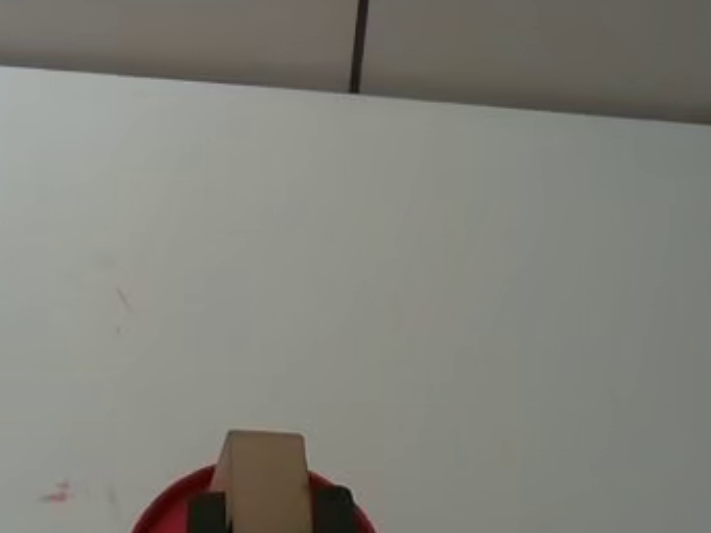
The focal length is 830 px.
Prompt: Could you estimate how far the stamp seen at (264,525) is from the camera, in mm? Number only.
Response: 158

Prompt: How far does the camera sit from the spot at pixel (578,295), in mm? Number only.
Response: 303

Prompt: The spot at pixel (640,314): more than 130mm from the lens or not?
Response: Yes.

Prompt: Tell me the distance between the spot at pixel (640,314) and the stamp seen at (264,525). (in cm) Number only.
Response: 18.6

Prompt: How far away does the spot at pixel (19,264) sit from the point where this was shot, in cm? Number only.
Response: 28.1

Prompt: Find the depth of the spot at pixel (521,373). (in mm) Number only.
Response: 276

